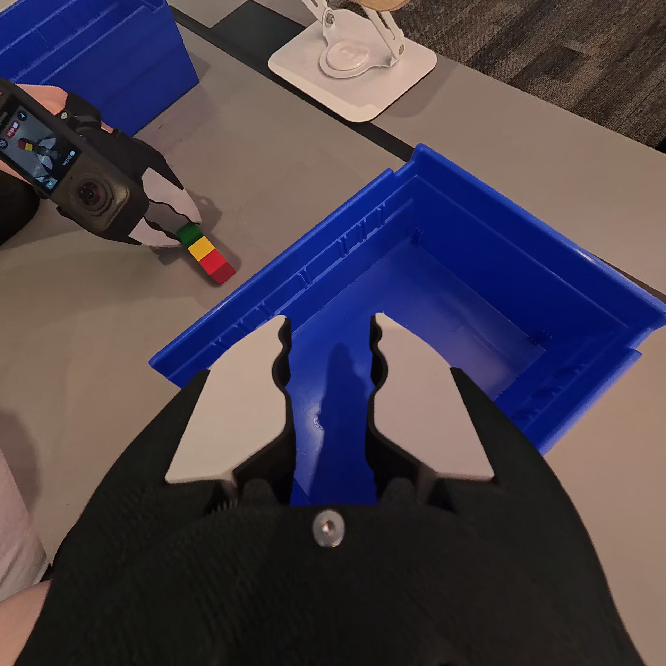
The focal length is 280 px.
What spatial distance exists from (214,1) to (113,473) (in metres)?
0.813

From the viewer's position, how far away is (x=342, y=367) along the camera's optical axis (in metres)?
0.288

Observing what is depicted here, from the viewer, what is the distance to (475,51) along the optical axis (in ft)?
4.581

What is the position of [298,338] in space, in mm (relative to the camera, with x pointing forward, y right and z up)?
(304, -38, -6)

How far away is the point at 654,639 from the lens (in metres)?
0.202

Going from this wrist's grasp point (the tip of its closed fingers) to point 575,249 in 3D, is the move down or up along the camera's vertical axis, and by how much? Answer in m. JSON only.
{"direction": "up", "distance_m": 0.051}

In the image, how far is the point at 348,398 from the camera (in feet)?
0.913

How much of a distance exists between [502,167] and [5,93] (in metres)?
0.442

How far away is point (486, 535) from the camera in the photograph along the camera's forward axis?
49 millimetres

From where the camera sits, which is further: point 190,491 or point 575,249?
point 575,249

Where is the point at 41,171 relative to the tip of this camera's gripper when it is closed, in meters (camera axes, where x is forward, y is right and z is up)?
(0.039, -0.191, 0.100)

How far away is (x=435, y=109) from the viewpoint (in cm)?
37.6

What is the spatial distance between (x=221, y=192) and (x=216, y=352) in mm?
258

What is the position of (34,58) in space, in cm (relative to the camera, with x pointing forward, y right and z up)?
(44.1, -47.2, 43.4)

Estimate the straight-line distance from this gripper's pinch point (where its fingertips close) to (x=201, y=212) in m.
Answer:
0.332

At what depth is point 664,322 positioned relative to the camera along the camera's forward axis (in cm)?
17.1

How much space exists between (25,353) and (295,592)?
487mm

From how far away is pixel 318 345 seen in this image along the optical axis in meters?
0.298

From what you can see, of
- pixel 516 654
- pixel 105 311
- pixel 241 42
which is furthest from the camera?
pixel 241 42

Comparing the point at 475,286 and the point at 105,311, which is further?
the point at 105,311

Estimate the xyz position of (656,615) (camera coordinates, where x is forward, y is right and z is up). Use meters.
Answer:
(0.206, 0.238, -0.208)

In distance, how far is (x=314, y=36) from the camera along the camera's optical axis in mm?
447

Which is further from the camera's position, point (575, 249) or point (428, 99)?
point (428, 99)

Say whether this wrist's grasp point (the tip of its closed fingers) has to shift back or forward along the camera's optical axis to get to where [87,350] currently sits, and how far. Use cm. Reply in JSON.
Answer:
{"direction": "forward", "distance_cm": 19.3}

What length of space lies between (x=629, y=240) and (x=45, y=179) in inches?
20.01

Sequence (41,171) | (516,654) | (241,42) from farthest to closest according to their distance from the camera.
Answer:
1. (241,42)
2. (41,171)
3. (516,654)

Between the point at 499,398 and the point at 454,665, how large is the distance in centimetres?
25.9
